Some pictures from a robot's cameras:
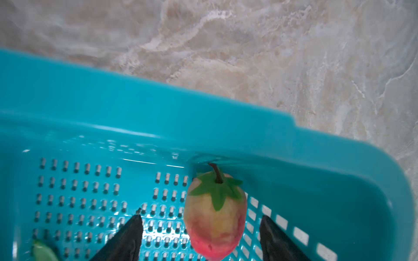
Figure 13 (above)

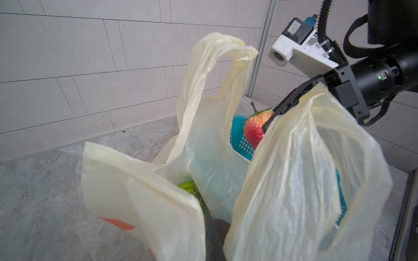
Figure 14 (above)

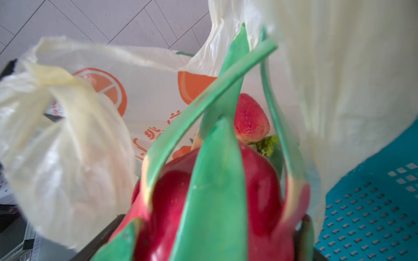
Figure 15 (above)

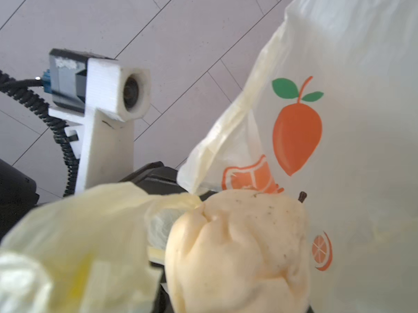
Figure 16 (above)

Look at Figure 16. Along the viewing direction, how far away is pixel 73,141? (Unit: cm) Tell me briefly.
Pixel 73,141 sits about 15.5 cm away.
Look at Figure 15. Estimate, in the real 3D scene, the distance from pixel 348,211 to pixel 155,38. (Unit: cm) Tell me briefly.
Around 61.9 cm.
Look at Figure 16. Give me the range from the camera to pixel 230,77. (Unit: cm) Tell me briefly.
It's about 54.2 cm away.
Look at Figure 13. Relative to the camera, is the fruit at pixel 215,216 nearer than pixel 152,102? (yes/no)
No.
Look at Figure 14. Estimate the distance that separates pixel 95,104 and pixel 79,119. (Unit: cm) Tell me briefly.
Roughly 6.6 cm.
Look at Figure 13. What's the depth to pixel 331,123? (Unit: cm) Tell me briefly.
It's 16.8 cm away.
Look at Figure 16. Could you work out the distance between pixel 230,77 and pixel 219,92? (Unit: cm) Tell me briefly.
approx 4.1 cm
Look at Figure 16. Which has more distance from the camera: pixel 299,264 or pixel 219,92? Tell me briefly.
Pixel 219,92 is more distant.
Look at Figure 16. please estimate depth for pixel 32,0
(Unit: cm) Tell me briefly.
Close to 43.2 cm.
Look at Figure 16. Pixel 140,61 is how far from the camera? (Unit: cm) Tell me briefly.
Depth: 50.0 cm.
